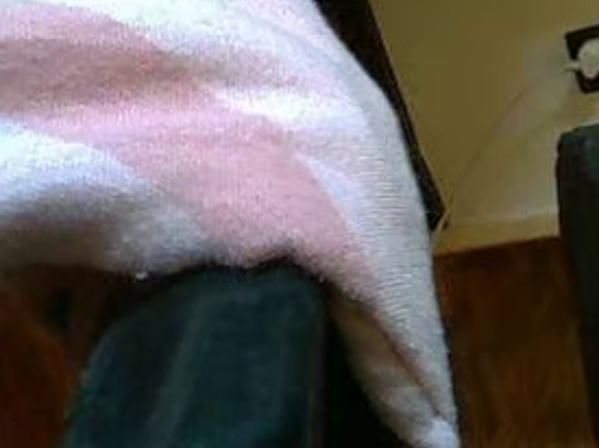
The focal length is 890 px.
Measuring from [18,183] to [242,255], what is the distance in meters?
0.02

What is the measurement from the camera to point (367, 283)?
0.07 m

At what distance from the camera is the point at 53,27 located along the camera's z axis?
70 millimetres

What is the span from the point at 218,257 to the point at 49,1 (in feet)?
0.09

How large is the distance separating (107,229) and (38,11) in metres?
0.02

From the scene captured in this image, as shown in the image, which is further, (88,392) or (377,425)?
(377,425)

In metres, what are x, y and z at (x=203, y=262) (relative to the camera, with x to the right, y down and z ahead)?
(-0.007, 0.003, 0.064)

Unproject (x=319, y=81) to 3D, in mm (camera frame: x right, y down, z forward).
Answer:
(2, -13, 79)

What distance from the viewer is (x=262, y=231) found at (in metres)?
0.06

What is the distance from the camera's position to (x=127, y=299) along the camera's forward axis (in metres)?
0.06

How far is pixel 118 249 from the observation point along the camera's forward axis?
64mm

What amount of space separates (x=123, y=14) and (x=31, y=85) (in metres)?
0.01

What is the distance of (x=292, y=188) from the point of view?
67mm

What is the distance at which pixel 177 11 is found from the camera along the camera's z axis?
7.6 centimetres

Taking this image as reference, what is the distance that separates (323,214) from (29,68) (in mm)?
25

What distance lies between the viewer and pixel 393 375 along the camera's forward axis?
0.247 ft

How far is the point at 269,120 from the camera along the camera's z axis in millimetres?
73

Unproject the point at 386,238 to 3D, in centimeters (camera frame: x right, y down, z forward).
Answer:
(0.7, 0.1, 7.2)
